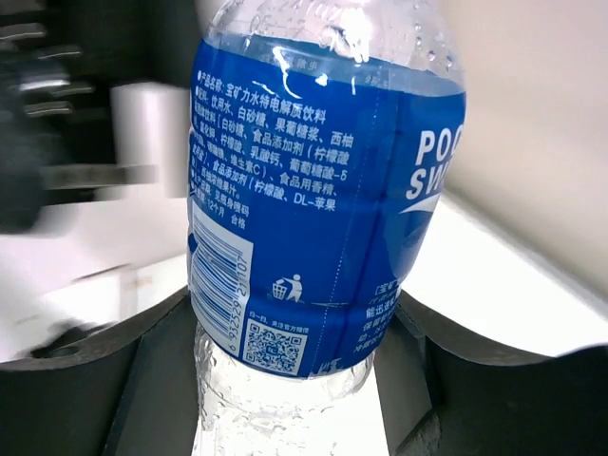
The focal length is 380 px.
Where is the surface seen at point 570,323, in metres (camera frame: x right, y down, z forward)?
(0.392, 0.137, 0.550)

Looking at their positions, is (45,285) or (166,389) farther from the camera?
(45,285)

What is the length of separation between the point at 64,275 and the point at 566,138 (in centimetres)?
94.8

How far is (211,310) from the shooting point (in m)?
0.09

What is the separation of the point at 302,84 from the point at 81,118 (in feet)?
0.42

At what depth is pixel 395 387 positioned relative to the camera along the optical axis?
100mm

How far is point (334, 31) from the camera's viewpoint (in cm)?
6.2

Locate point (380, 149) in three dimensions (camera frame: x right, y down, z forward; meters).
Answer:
(0.013, -0.014, 0.066)

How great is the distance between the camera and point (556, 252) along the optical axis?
2.225 ft

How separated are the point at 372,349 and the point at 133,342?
0.06 metres

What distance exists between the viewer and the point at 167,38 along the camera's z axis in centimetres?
15.9

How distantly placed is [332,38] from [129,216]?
75.5cm

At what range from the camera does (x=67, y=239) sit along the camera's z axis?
0.71m

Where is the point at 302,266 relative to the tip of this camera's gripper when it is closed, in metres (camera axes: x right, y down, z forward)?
(0.005, -0.012, -0.074)

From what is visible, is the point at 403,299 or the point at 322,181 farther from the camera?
the point at 403,299

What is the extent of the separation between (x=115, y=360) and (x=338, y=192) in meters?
0.05

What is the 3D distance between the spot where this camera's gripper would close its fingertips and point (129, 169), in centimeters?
9.2

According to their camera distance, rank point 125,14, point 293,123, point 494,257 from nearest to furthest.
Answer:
point 293,123 → point 125,14 → point 494,257

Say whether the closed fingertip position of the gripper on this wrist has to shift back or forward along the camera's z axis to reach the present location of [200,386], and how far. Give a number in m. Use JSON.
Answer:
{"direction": "back", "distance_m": 0.032}

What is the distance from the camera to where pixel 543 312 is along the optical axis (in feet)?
1.88

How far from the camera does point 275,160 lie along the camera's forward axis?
67mm

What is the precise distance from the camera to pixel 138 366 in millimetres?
76

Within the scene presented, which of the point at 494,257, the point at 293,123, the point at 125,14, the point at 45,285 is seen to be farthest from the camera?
the point at 45,285

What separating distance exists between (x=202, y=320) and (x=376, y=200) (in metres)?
0.05

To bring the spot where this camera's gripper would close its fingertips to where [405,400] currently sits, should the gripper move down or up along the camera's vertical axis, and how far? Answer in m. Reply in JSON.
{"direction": "down", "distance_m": 0.022}

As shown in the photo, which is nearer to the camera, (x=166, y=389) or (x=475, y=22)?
(x=166, y=389)

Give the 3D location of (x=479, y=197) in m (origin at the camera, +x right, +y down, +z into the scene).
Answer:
(0.389, -0.075, 0.838)
